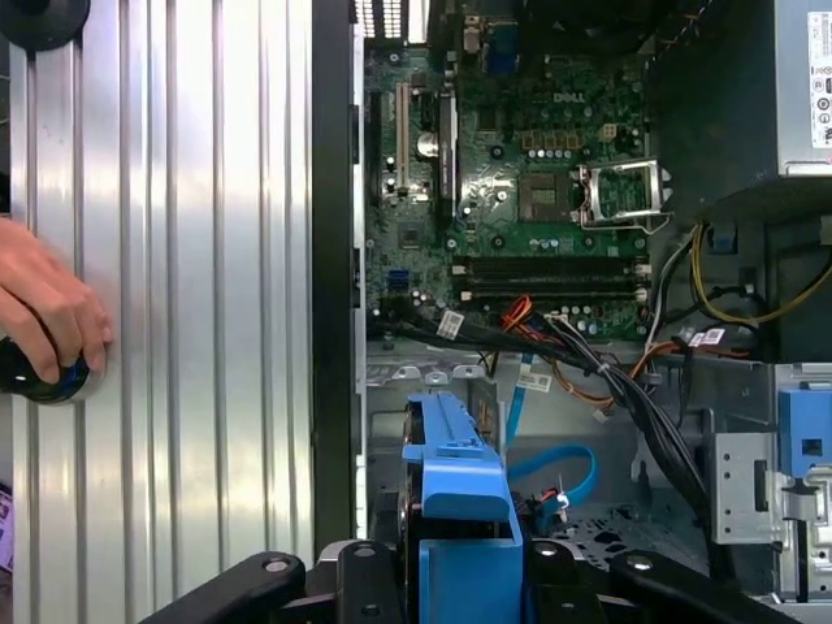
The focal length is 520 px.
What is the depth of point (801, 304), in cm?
40.8
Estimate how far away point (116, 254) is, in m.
0.437
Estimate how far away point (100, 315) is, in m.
0.426
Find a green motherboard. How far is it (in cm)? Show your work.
Pixel: (510, 241)
Endpoints: (507, 72), (507, 304)
Apparent size = 304 - 72 = 232 px
True size ~ 19.6 cm
Depth = focal length * true size / apparent size = 520 * 19.6 / 232 = 43.9 cm
